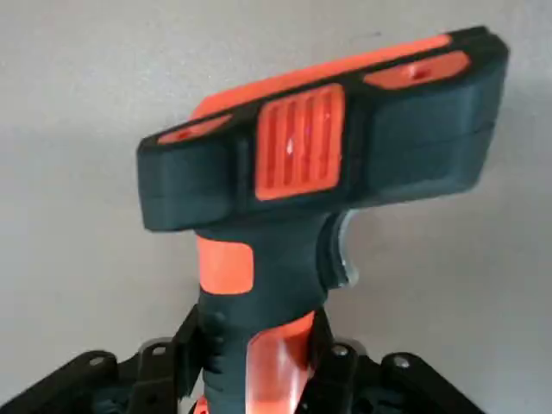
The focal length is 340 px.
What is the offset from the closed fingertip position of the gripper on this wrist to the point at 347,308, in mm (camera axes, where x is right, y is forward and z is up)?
(43, 8, 3)

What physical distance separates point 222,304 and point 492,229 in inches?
4.77

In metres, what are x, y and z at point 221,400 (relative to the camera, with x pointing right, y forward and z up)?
(-0.022, 0.132, -0.075)

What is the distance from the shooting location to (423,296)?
0.522 ft

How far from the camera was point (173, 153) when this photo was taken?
9.0 cm

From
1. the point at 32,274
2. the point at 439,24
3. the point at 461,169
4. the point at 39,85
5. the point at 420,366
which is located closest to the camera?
the point at 461,169

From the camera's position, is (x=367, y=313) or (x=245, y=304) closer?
(x=245, y=304)

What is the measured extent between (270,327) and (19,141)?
0.14 metres

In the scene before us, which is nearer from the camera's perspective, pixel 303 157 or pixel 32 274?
pixel 303 157

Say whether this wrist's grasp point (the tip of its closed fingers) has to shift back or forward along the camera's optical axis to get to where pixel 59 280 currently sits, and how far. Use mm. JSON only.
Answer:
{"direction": "forward", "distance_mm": 20}

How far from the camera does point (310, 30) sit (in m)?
0.13

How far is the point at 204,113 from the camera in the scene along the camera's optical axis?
0.10 metres

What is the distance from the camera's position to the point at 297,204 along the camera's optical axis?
0.09 metres

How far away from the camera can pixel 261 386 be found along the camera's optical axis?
126mm

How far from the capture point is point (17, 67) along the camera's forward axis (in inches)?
5.75

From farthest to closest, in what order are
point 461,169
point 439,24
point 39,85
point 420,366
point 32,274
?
point 32,274, point 39,85, point 439,24, point 420,366, point 461,169

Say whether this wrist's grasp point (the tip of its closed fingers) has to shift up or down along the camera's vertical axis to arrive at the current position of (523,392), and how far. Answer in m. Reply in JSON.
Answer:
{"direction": "down", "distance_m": 0.041}

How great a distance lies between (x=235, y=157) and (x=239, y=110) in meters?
0.01

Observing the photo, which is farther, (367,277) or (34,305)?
(34,305)

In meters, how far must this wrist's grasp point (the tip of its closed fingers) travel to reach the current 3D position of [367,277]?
0.06

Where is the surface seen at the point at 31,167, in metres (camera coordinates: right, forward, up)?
(-0.118, 0.159, 0.021)

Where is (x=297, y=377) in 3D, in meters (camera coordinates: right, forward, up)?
(0.008, 0.127, -0.063)

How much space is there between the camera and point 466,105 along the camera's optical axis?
0.236 feet

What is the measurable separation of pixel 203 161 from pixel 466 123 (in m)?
0.06

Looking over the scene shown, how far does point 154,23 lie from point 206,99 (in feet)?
0.18

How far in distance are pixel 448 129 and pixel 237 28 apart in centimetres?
9.7

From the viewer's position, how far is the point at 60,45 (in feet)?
0.46
